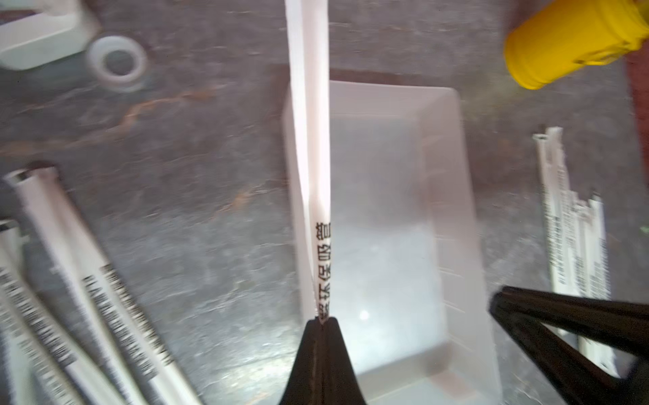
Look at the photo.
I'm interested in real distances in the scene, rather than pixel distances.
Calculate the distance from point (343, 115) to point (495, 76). ~25.8 cm
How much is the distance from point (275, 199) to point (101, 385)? ~18.7 cm
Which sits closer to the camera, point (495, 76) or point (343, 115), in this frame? Point (343, 115)
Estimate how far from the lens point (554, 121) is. ~36.3 cm
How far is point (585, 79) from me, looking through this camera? ~39.9 cm
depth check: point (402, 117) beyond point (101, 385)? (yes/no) Yes
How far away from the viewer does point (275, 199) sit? ~22.6 cm
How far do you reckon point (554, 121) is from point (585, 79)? ~12.7 cm
